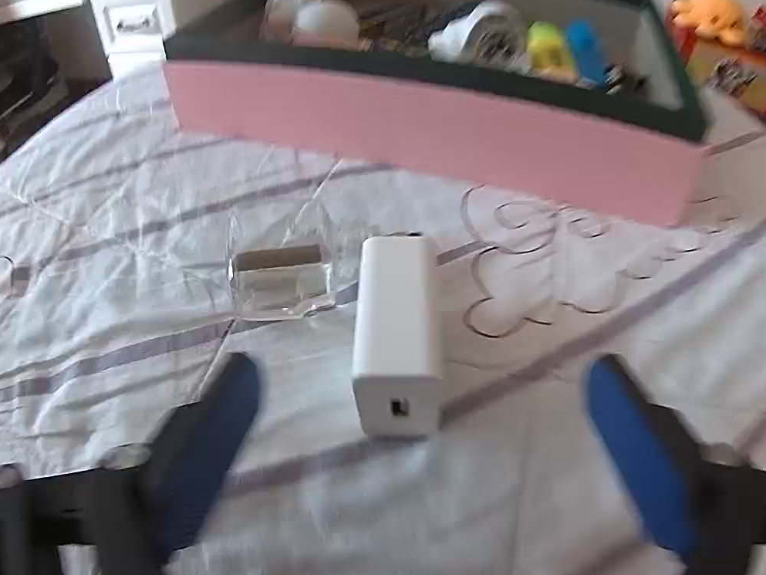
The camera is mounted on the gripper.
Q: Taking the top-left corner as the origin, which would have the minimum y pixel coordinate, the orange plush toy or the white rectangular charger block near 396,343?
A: The orange plush toy
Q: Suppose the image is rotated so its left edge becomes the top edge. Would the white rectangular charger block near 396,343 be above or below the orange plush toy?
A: Above
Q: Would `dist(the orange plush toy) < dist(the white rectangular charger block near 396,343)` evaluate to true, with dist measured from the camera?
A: No
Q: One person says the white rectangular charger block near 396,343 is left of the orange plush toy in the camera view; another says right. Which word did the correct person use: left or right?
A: Left
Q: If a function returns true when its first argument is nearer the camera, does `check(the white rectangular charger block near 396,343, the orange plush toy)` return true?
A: Yes
